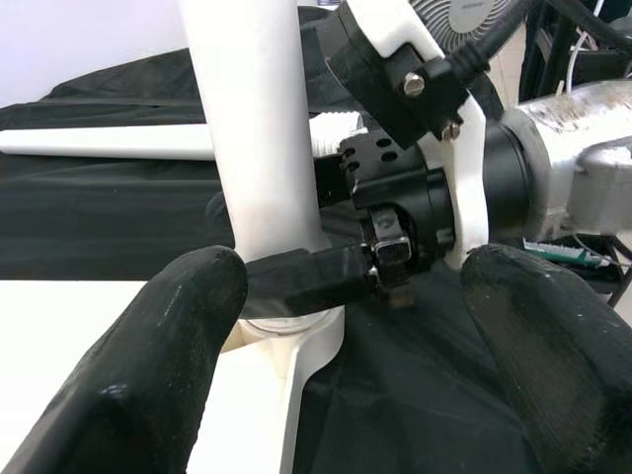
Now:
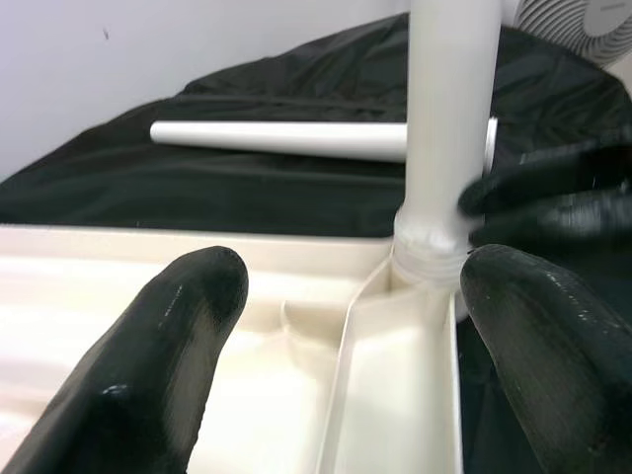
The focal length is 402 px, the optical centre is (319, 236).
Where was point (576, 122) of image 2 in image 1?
hidden
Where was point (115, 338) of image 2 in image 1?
on the gripper
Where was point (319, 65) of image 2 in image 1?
hidden
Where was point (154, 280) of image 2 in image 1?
on the gripper
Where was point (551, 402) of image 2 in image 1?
on the gripper
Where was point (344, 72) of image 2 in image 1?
hidden
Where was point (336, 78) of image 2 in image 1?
hidden
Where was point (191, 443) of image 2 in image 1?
on the gripper
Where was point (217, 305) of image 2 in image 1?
on the gripper
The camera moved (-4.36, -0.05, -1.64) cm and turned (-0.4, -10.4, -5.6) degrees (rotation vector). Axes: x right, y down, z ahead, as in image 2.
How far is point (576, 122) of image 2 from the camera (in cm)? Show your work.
In image 1: hidden, so can't triangulate
Depth ~ 45.0 cm
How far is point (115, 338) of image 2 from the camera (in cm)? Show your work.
In image 1: it moves with the camera, so can't triangulate
Depth ~ 6.0 cm
